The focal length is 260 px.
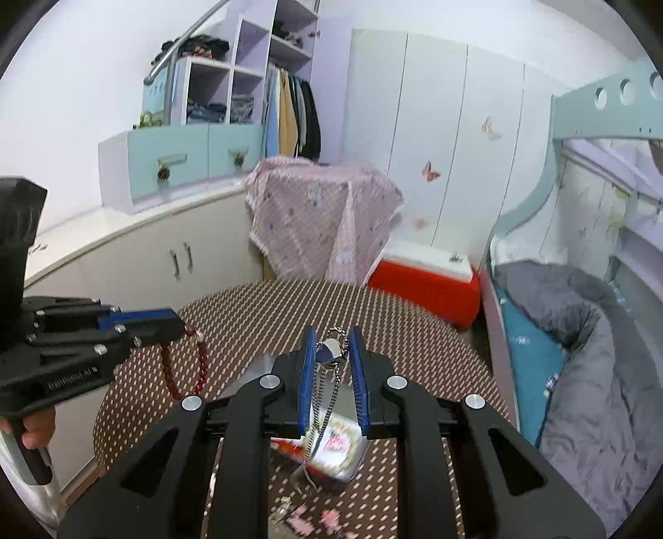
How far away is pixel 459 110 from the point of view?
1.168 m

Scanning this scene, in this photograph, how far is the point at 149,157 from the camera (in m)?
0.637

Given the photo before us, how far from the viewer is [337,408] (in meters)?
0.254

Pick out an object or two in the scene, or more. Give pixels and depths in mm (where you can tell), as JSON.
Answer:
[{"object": "open metal box", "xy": [344, 452], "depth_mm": 219}, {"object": "bracelet", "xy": [187, 365]}, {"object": "silver chain necklace", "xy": [323, 398]}]

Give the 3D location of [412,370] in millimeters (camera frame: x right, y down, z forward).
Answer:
(117, 142, 333)

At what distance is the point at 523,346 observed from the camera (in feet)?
2.432

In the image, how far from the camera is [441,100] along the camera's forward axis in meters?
1.183

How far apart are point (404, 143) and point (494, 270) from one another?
925mm

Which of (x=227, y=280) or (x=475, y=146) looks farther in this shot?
(x=475, y=146)

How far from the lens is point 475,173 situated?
1.299 m

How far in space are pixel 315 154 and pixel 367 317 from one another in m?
1.286

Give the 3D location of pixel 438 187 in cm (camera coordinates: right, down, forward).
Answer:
(67.2, -51.3, 143.1)

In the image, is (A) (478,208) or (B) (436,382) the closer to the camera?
(B) (436,382)

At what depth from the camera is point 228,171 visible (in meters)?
1.012

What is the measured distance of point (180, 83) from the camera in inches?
24.91

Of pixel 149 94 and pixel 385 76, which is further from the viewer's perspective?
pixel 385 76

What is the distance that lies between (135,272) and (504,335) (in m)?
1.358

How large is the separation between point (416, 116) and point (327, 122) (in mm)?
554
